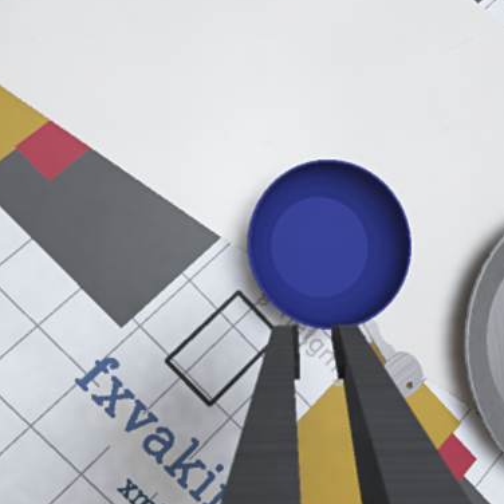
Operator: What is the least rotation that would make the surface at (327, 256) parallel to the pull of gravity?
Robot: approximately 90 deg
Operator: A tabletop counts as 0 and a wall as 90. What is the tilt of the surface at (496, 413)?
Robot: approximately 22 deg
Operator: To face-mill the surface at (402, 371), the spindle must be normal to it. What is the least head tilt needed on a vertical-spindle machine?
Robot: approximately 0 deg
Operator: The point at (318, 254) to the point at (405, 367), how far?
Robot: approximately 3.2 in
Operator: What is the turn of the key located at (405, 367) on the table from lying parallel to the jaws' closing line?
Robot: approximately 58 deg
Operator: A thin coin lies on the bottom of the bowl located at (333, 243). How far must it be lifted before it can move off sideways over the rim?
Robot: approximately 0.9 in
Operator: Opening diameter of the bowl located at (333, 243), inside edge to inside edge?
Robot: approximately 3.2 in
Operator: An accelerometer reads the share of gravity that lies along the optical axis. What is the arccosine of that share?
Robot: approximately 8 deg
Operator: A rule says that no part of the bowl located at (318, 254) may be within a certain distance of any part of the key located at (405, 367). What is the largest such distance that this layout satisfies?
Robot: approximately 0.6 in
